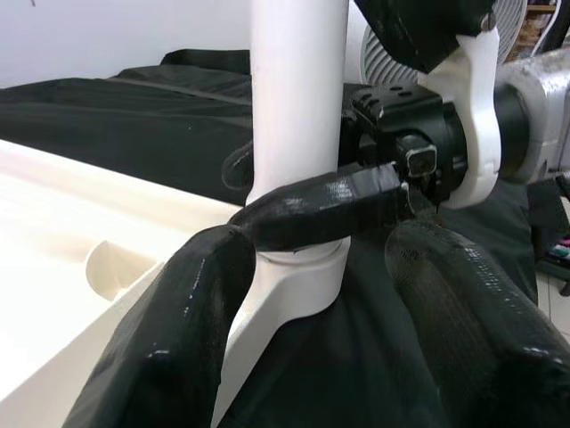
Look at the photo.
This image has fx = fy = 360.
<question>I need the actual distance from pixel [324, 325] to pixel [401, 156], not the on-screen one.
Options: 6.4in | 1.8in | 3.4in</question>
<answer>3.4in</answer>
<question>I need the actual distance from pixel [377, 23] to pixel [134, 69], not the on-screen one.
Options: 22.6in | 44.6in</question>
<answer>22.6in</answer>
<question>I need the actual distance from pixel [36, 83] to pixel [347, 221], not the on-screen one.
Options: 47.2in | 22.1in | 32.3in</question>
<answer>22.1in</answer>
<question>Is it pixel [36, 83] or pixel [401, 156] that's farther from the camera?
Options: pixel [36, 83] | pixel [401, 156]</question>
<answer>pixel [36, 83]</answer>
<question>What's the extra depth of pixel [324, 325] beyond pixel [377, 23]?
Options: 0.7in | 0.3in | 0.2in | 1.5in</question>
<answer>1.5in</answer>
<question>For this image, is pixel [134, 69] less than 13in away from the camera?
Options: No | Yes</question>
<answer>No</answer>
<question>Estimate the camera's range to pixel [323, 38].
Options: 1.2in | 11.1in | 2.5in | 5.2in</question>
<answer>5.2in</answer>
